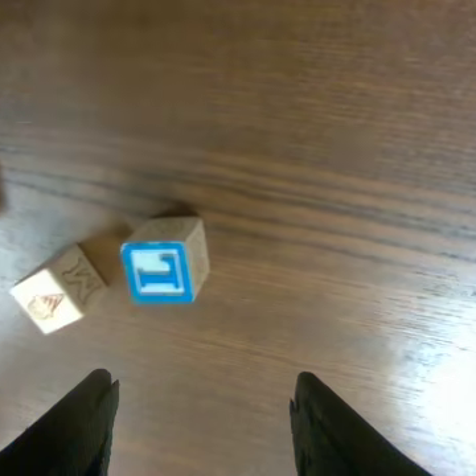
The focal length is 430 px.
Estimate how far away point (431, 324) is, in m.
0.200
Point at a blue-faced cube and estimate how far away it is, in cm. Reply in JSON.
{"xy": [165, 250], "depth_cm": 18.2}
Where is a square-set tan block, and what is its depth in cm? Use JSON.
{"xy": [60, 291], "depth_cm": 21.2}
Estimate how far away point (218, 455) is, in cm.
27.0
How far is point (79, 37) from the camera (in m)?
0.190
